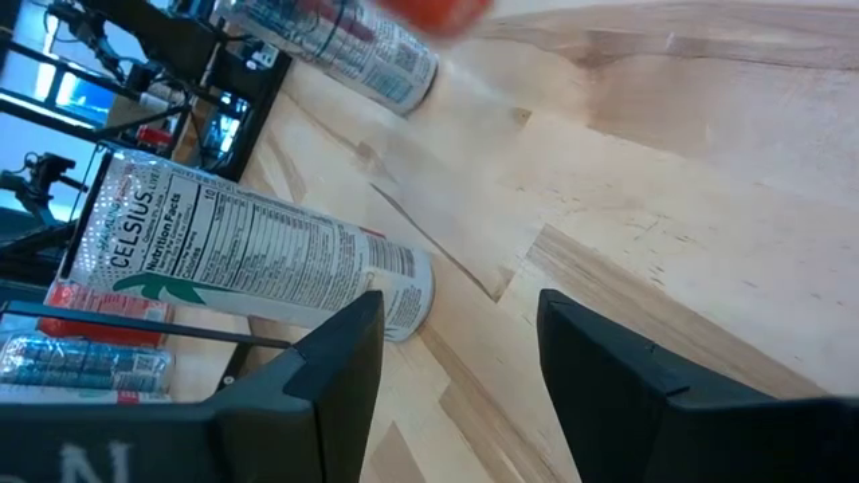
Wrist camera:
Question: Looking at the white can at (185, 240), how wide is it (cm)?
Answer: 5.2 cm

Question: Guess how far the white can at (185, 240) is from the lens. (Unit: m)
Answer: 0.163 m

